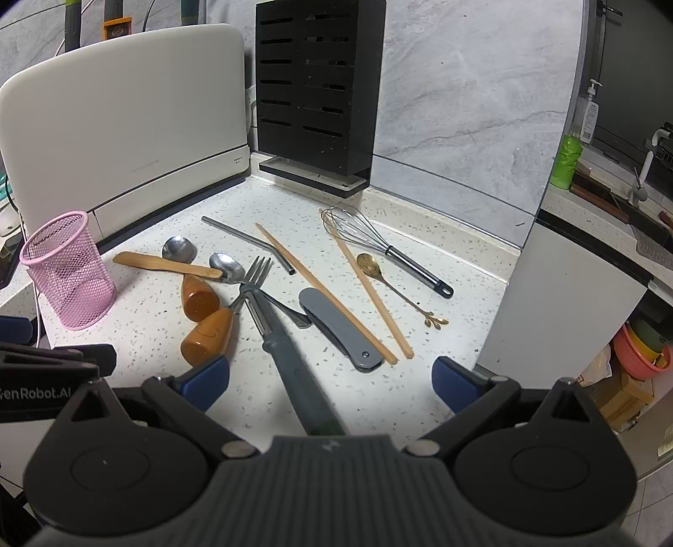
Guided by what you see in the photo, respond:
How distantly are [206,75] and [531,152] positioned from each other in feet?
1.394

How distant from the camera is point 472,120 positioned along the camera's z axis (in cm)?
27.5

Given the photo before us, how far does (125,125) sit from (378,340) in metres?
0.389

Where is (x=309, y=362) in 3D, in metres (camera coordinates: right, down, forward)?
(-0.019, 0.064, 0.250)

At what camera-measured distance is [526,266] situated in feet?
2.530

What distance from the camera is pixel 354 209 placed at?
0.426 m

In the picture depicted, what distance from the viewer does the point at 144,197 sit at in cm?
37.2

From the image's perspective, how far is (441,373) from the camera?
122 millimetres

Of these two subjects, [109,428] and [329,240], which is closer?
[109,428]

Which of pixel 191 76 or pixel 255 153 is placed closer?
pixel 191 76

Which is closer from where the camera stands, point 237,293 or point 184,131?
point 237,293

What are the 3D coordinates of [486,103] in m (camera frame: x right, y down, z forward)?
(0.157, -0.184, 0.256)

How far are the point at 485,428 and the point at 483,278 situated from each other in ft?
1.019

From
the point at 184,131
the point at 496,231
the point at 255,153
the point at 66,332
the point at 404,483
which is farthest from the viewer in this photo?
the point at 255,153

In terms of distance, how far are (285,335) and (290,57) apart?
12.44 inches

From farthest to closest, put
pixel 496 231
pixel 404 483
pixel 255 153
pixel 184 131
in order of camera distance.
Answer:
pixel 255 153 > pixel 184 131 > pixel 496 231 > pixel 404 483

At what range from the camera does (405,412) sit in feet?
0.713

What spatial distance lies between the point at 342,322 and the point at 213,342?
108 mm

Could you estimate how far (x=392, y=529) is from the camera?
0.035 m

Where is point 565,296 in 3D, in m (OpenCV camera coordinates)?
(0.670, 0.039, 0.721)

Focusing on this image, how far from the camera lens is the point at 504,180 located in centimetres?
28.9

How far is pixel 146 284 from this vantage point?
306mm

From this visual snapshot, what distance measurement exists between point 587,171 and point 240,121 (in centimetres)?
104.9
